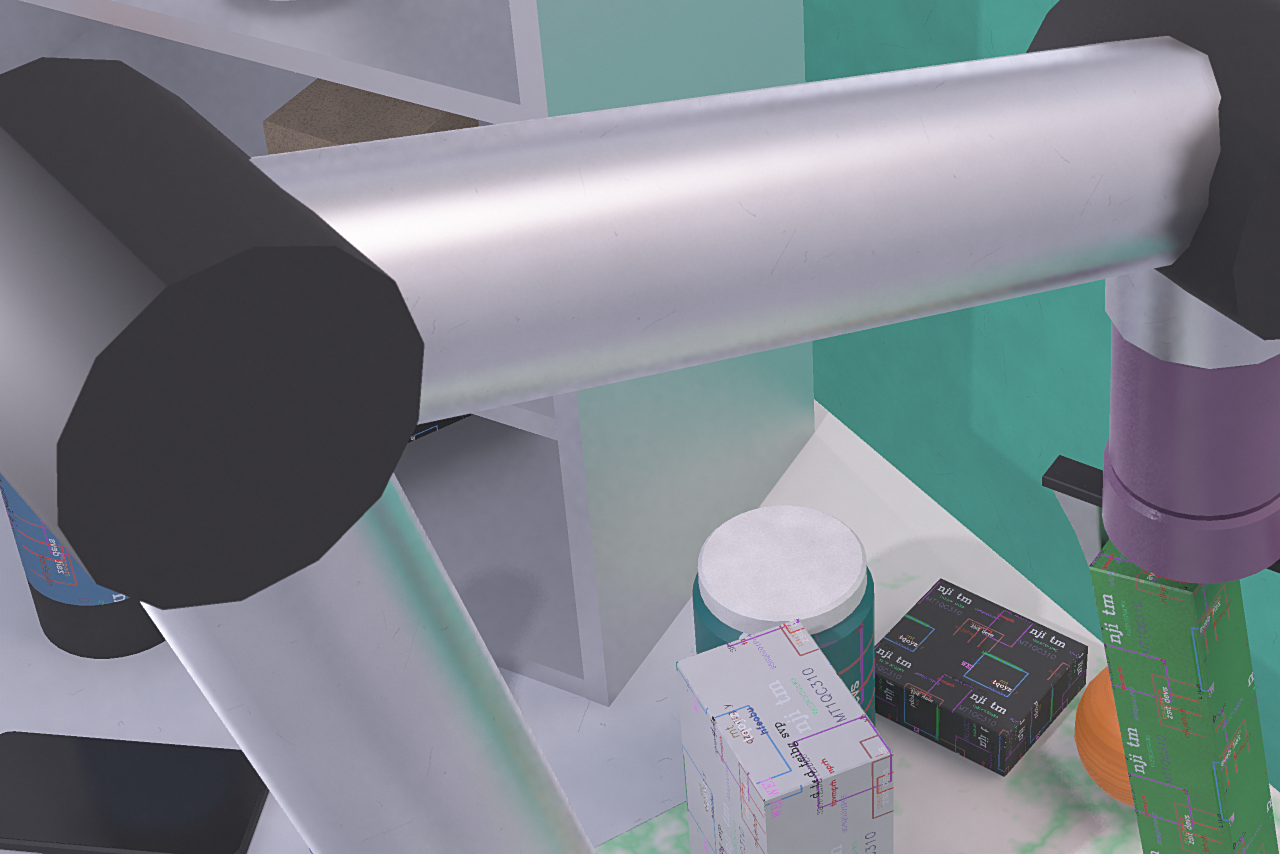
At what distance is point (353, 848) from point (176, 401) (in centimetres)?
21.1

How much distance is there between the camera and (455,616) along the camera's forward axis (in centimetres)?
73.1

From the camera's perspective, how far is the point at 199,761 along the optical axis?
1320 millimetres

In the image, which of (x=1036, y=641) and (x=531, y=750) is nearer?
(x=531, y=750)

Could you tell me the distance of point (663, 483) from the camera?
4.349 ft

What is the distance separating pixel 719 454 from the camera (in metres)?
1.381

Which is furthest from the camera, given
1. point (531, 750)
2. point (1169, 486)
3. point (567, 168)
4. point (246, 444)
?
point (1169, 486)

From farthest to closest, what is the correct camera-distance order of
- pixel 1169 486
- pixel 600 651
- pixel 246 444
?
pixel 600 651, pixel 1169 486, pixel 246 444

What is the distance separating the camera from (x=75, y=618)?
54.18 inches

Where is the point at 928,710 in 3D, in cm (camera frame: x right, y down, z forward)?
(14.4, 14.2, 129.7)

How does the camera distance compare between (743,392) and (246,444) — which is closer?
(246,444)

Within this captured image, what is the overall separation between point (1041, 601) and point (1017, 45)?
0.377m

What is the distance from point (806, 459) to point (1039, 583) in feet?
1.279

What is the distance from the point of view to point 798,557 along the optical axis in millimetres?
1208

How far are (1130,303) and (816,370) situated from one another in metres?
1.071

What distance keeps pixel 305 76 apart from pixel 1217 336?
723mm

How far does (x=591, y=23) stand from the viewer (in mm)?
1121

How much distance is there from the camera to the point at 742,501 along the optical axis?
142.9 cm

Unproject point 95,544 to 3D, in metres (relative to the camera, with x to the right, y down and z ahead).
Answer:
(-0.125, 0.027, 0.596)

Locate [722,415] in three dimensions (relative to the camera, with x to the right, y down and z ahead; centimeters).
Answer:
(4.4, -0.6, 137.0)

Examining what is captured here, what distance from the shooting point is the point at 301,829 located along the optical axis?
769 millimetres

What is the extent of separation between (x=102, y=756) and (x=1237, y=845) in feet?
1.895
